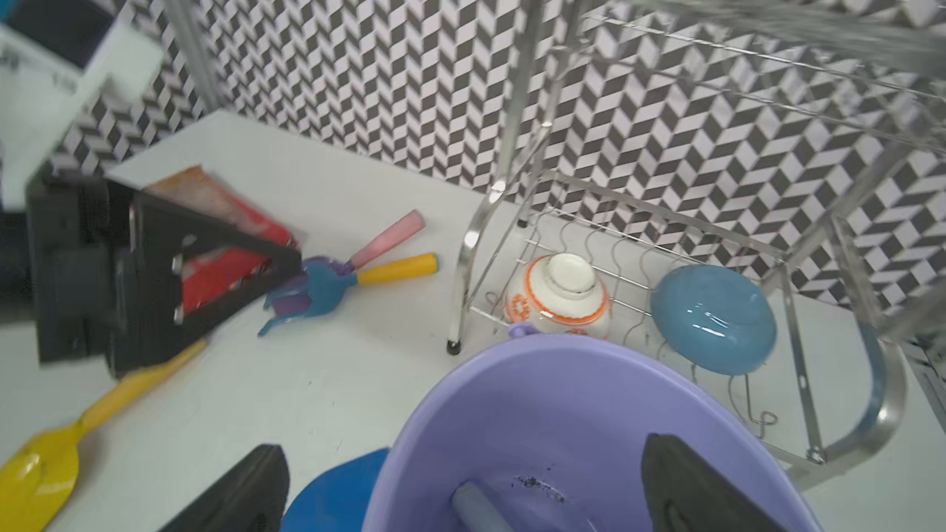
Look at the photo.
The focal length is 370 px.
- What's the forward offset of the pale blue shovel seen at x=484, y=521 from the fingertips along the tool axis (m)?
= 0.090
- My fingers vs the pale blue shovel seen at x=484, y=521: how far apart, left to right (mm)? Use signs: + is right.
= +28
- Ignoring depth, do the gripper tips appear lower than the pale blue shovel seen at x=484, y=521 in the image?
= no
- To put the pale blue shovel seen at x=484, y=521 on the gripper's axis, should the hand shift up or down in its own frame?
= down
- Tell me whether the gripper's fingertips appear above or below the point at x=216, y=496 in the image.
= above
